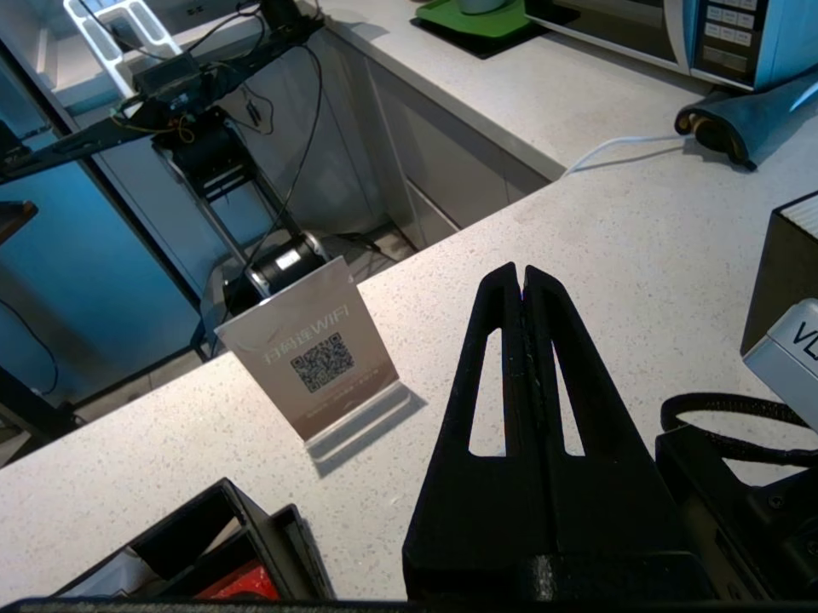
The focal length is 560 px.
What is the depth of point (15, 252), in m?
1.348
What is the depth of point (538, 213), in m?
0.640
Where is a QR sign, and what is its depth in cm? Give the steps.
Location: (325, 360)
Endpoints: (300, 377), (346, 348)
Span in the image = sqrt((346 - 300)^2 + (377 - 348)^2) = 54 px
Physical span ≈ 4.3 cm
Depth = focal length * physical span / span in the image = 560 * 4.3 / 54 = 44.6 cm
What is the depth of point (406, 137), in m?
1.255
